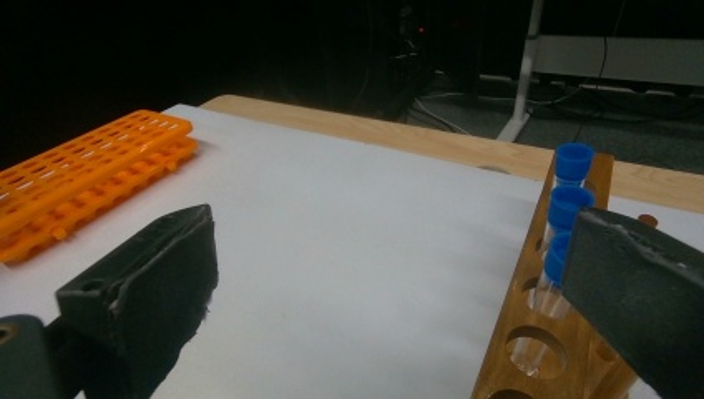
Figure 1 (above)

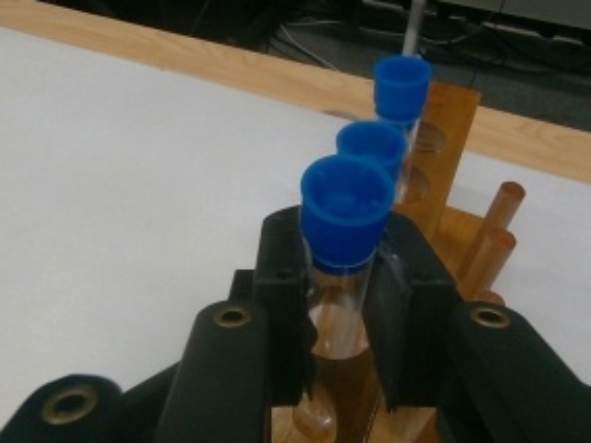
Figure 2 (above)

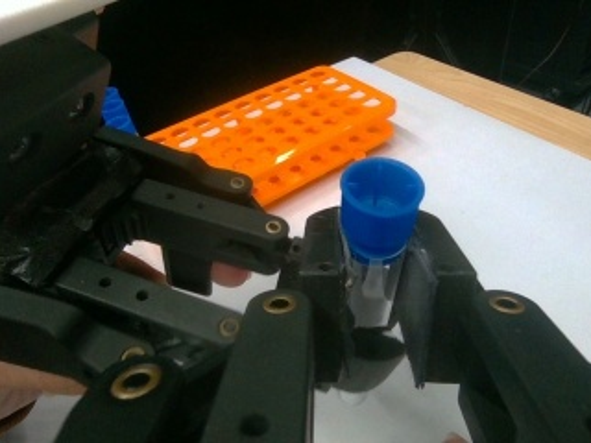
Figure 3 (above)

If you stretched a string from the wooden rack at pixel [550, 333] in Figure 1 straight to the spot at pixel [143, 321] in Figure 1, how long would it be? Approximately 5.9 in
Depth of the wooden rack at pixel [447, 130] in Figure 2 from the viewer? Approximately 7.1 in
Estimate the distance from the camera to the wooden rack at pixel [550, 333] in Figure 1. Approximately 5.8 in
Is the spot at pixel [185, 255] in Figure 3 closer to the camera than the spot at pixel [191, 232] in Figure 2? Yes
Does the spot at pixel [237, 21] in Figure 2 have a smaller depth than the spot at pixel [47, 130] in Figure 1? No
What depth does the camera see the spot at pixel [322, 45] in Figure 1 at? Approximately 60.5 in
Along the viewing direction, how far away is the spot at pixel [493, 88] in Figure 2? Approximately 62.2 in
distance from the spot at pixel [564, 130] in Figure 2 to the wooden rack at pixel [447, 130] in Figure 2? Approximately 9.6 in
